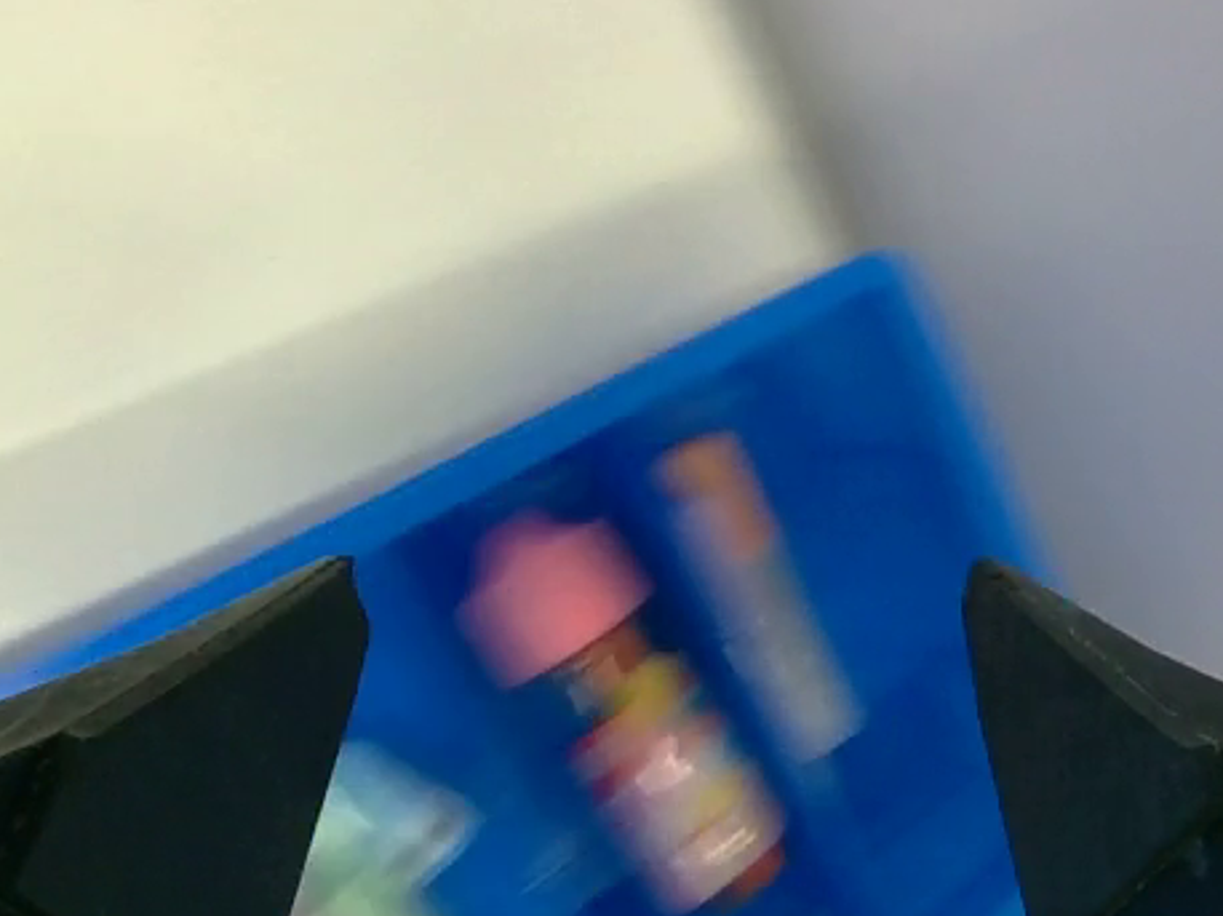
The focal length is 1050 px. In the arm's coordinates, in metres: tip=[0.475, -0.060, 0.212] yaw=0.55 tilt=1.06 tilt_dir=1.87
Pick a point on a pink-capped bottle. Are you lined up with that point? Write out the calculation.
Pink-capped bottle: at (556, 599)
Where the gripper would land if lowered vertically: (441, 590)
Error right in the image ≈ 0.026 m
Error up in the image ≈ -0.003 m
Image right, in the arm's axes = (cos(yaw), sin(yaw)) = (cos(0.55), sin(0.55)) = (0.853, 0.523)
Image up, in the arm's axes = (-sin(yaw), cos(yaw)) = (-0.523, 0.853)
Move = error right × image right + error up × image up = 0.026 × (0.853, 0.523) + (-0.003) × (-0.523, 0.853) = (0.024, 0.011) m
New position = tip + move = (0.475, -0.060) + (0.024, 0.011) = (0.499, -0.049) m
Length of the move = √(0.024² + 0.011²) = 0.026 m
Lined up (within 0.02 m)? 0.026 ≥ 0.02, so no
